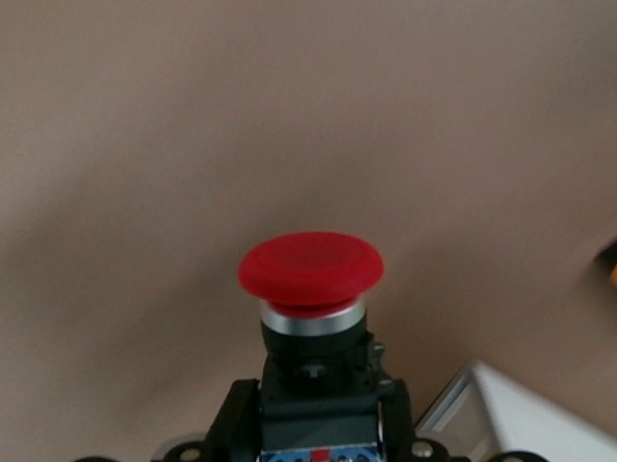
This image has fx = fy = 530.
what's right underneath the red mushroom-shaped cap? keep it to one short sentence a silver ring on a black base is right under the red cap.
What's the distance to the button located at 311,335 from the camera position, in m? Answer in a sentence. It's 0.13 metres away.
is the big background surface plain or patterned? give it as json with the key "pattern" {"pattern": "plain"}
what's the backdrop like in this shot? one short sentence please it's a plain brownish-beige surface with soft shadows on it.
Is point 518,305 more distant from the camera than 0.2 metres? yes
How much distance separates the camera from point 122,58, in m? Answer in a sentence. The depth is 0.40 metres.
